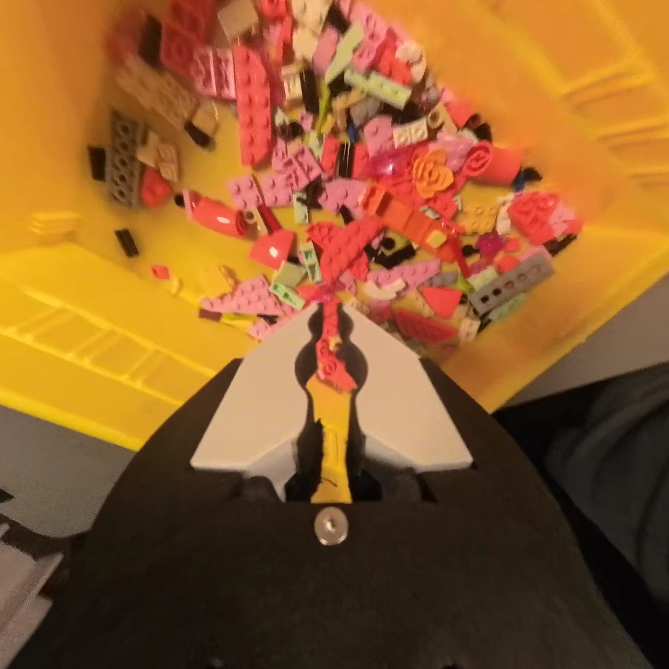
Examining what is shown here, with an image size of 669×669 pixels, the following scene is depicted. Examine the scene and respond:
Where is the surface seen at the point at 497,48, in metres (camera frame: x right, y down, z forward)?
(0.061, -0.107, 0.105)

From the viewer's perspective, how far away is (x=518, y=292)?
0.581 ft

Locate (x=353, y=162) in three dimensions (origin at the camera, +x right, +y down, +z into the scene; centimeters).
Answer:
(1.0, -9.2, 15.1)

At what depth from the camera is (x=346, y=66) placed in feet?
0.428

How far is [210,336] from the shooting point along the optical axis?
0.605 feet

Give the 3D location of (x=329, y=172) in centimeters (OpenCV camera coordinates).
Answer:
(-0.3, -8.8, 15.3)

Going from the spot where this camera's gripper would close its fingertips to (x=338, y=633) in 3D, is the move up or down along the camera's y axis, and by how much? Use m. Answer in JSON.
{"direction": "down", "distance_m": 0.057}

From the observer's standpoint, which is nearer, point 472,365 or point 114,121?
point 114,121

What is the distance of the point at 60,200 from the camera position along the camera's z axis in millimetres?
154

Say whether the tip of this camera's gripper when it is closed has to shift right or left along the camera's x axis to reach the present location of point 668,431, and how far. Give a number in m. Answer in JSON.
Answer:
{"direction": "right", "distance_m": 0.322}

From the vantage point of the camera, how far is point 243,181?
0.155m

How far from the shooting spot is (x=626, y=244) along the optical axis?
0.148 m

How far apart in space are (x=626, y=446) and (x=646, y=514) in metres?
0.062

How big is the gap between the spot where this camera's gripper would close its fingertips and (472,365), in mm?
113

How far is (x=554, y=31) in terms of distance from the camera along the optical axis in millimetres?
88

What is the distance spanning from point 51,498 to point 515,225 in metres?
0.489

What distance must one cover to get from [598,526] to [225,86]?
53.0 centimetres

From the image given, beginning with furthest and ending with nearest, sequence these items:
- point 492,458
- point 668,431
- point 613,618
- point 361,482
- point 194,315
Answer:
1. point 668,431
2. point 194,315
3. point 361,482
4. point 492,458
5. point 613,618

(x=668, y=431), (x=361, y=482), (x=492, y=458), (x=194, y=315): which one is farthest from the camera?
(x=668, y=431)

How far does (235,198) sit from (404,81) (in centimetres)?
10.2

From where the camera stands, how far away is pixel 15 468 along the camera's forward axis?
0.273 metres

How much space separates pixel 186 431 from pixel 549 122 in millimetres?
180

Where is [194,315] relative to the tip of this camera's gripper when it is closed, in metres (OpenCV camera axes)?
(-0.094, 0.002, 0.036)

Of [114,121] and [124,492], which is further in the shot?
[114,121]

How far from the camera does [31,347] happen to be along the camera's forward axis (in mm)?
120

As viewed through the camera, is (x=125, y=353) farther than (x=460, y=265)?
No

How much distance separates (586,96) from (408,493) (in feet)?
0.476
